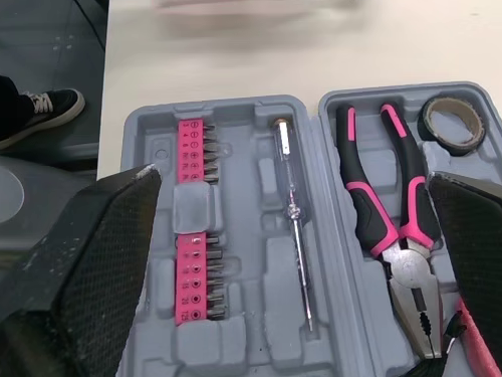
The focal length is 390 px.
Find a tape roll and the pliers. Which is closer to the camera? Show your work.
Tape roll: pixel (457, 107), depth: about 26.7 cm
Pliers: pixel (403, 249), depth: about 21.6 cm
Comparison: 21.6 < 26.7
Closer: pliers
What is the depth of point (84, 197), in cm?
7.3
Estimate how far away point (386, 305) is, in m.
0.205
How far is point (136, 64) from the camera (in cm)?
30.3
